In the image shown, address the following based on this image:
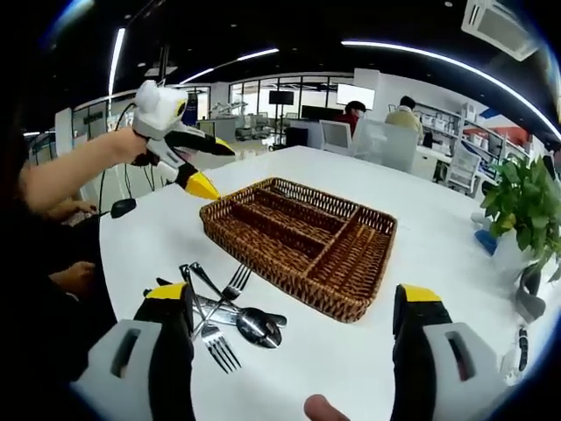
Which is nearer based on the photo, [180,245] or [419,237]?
[180,245]

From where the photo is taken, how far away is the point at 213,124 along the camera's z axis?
4023 mm

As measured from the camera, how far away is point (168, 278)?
9.56 inches

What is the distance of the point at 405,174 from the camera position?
0.857 meters

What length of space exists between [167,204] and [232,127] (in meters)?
4.582

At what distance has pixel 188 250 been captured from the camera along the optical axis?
31.2cm

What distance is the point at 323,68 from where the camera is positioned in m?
4.362

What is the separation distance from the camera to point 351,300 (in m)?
0.191

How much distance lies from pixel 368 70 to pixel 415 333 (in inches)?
220.36

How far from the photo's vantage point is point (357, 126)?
3.752ft

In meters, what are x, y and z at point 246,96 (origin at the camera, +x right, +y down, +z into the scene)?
(-1.450, -3.563, 5.326)

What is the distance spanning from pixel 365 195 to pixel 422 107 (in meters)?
4.511

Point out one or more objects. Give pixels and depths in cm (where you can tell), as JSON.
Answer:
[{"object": "counter", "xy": [421, 219], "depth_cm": 46.8}, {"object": "tray", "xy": [302, 232]}]

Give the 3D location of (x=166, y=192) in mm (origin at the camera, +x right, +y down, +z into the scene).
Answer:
(-412, -37, 520)

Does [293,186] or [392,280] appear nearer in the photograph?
[392,280]

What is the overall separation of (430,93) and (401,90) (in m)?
0.828

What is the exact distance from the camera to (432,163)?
6.962 feet

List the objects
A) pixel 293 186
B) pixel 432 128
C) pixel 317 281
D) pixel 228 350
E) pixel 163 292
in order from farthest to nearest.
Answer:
1. pixel 432 128
2. pixel 293 186
3. pixel 317 281
4. pixel 228 350
5. pixel 163 292
